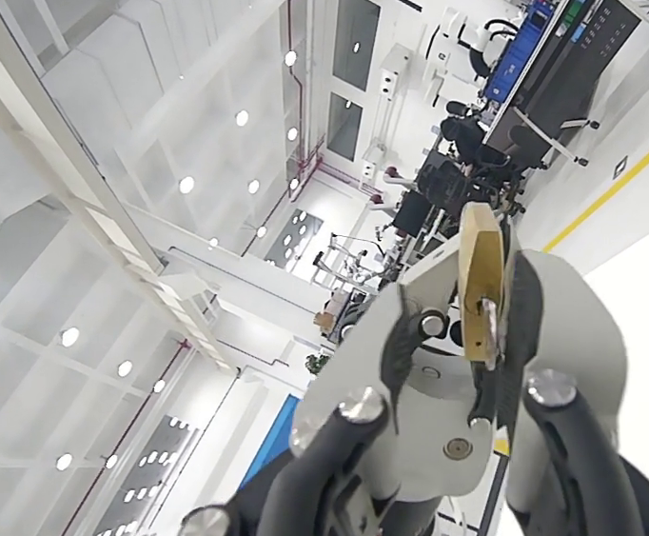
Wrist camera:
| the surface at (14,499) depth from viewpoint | 608.9 centimeters. |
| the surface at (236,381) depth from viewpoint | 766.2 centimeters. |
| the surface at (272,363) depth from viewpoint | 738.9 centimeters. |
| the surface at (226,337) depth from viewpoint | 752.7 centimeters. |
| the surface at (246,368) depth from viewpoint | 756.4 centimeters. |
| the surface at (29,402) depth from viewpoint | 581.8 centimeters. |
